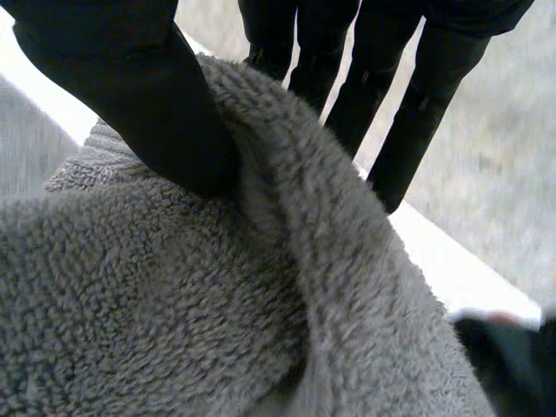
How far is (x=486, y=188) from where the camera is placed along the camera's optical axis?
0.445 m

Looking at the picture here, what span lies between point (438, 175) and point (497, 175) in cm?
6.9

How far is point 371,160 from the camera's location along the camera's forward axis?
50.2cm

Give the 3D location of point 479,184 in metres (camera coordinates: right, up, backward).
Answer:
(0.270, 0.028, -0.447)

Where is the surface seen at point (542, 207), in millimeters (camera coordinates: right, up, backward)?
(334, -2, -424)

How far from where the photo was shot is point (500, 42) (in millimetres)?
398

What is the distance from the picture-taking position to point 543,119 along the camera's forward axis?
40.0 centimetres

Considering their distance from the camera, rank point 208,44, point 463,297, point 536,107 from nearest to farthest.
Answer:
point 463,297 → point 536,107 → point 208,44

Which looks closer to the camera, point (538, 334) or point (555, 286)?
point (538, 334)

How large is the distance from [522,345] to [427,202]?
0.343 meters

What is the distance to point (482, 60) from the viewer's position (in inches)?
16.14

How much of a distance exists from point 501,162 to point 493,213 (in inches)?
2.64

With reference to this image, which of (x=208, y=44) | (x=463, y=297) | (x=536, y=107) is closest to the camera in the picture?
(x=463, y=297)

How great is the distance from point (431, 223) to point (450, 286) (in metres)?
0.160

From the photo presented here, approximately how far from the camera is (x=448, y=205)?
1.544 ft

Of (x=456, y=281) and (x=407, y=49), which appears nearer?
(x=456, y=281)

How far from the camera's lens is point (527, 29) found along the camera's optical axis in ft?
1.263

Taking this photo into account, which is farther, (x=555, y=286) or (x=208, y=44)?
(x=208, y=44)

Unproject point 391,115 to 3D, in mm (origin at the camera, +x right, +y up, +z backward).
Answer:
(161, 124, -473)

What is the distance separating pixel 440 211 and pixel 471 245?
0.063 meters

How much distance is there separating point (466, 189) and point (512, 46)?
0.176 meters

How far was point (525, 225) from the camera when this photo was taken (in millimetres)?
437

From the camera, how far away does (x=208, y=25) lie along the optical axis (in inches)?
21.88
